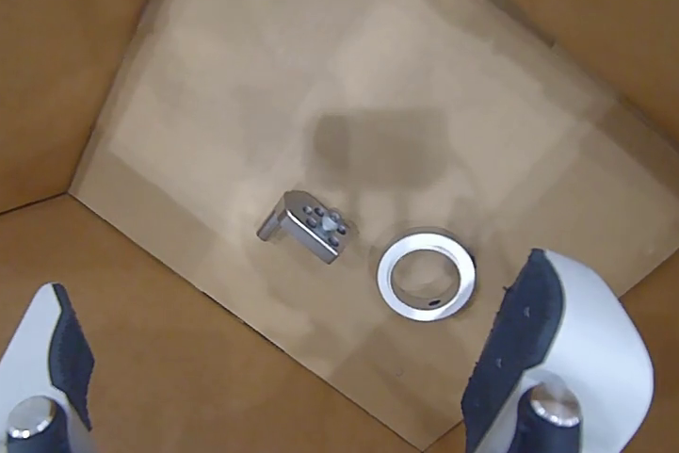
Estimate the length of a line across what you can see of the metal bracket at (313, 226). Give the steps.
True span ≈ 4.2 cm
Edge pixels: (271, 211), (345, 238)
Apparent span = √((345 − 271)² + (238 − 211)²) = 79 px
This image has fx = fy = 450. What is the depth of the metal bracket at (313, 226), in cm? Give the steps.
Distance = focal length × true span ÷ apparent span = 450 × 4.2 ÷ 79 = 23.9 cm
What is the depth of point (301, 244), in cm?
26.1
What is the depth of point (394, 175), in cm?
23.6
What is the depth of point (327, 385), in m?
0.290
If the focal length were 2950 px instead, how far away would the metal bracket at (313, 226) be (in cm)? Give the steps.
Distance = focal length × true span ÷ apparent span = 2950 × 4.2 ÷ 79 = 156.8 cm
